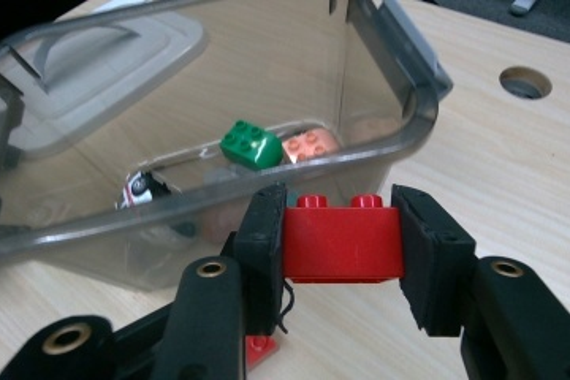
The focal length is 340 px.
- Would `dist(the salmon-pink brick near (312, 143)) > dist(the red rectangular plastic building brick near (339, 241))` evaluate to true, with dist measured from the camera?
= yes
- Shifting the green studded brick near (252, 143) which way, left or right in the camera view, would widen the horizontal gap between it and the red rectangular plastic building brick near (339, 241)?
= left
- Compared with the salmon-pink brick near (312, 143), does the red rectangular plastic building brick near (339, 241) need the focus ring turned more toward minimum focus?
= yes
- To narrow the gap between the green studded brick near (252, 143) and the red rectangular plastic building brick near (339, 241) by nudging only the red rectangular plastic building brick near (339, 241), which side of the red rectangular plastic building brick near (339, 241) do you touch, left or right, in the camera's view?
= right
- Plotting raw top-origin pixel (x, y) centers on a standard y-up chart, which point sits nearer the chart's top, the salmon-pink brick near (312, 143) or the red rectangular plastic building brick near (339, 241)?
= the red rectangular plastic building brick
